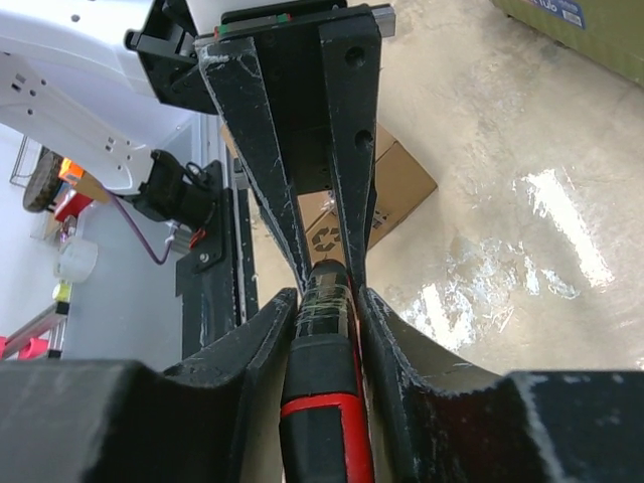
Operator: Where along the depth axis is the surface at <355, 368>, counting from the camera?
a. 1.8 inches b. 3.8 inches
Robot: b.
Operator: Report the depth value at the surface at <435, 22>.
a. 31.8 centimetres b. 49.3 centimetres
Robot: b.
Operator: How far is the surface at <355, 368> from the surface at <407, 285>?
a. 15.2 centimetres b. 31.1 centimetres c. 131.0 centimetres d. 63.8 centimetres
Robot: b.
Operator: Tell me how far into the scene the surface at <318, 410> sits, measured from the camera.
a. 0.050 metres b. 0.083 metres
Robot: b.
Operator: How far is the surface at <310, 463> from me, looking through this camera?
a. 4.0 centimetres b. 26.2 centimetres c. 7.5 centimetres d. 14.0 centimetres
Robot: c.
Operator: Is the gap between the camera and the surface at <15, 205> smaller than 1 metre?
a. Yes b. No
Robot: b.
